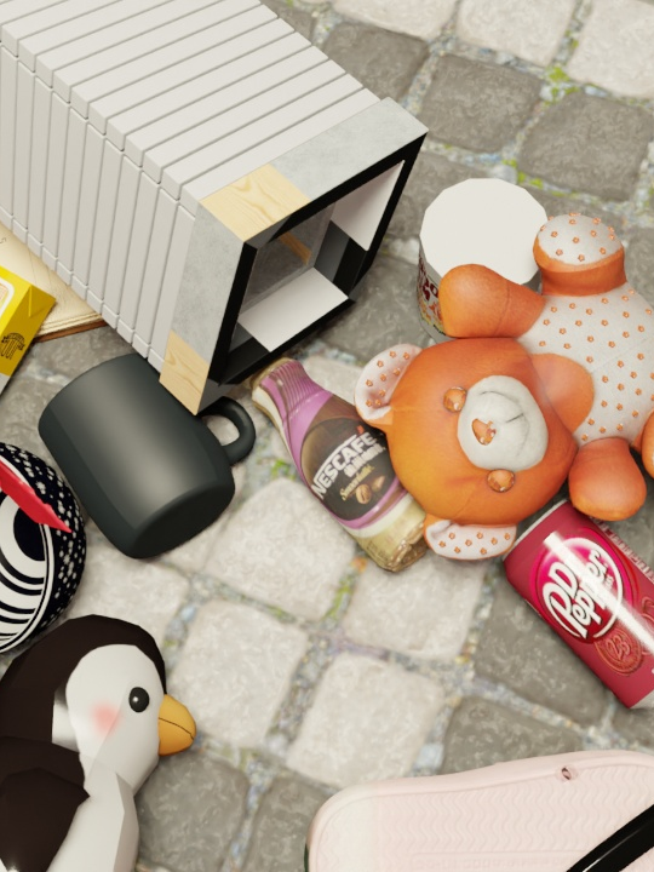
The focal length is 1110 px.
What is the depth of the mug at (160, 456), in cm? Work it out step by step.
Edge pixels: (98, 364), (208, 527)
Real span ~ 11.7 cm
Span in the image = sqrt((208 - 98)**2 + (527 - 364)**2) = 197 px
Distance = focal length * real span / span in the image = 1110 * 11.7 / 197 = 65.9 cm
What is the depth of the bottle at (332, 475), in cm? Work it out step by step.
Edge pixels: (262, 369), (425, 552)
Real span ~ 14.6 cm
Span in the image = sqrt((425 - 262)**2 + (552 - 369)**2) = 245 px
Distance = focal length * real span / span in the image = 1110 * 14.6 / 245 = 66.1 cm
